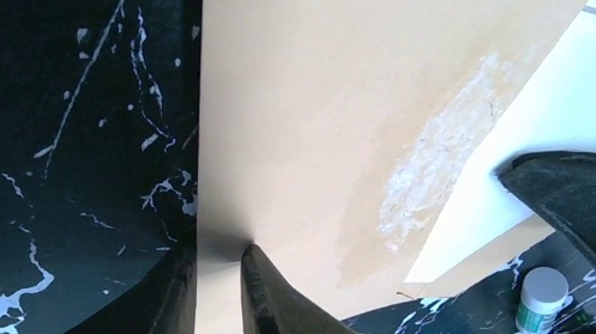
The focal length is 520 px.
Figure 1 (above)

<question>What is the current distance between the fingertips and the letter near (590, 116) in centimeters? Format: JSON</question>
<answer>{"result_cm": 11.4}</answer>
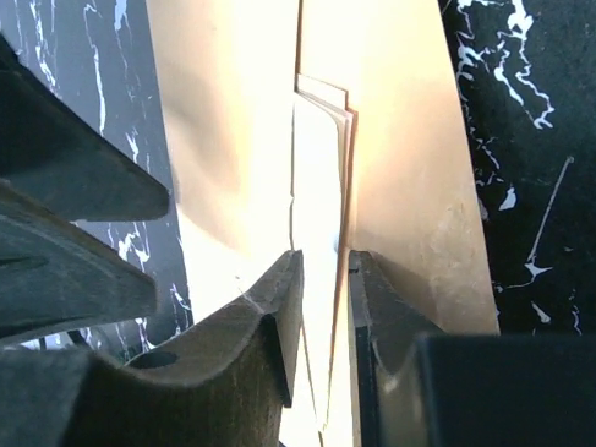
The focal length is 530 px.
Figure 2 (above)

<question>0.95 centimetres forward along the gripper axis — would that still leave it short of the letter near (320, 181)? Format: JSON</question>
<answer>{"result": true}</answer>
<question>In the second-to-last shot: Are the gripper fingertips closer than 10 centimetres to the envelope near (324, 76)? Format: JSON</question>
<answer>{"result": true}</answer>
